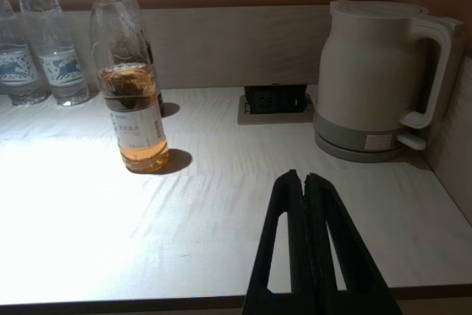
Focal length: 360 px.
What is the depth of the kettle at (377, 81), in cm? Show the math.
True span ≈ 16.8 cm
Edges: (320, 71), (449, 94)
Apparent span = √((449 - 320)² + (94 - 71)²) = 131 px
Depth = focal length · true span / apparent span = 360 · 16.8 / 131 = 46.2 cm
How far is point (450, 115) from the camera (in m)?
0.42
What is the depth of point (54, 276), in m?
0.34
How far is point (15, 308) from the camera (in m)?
0.32
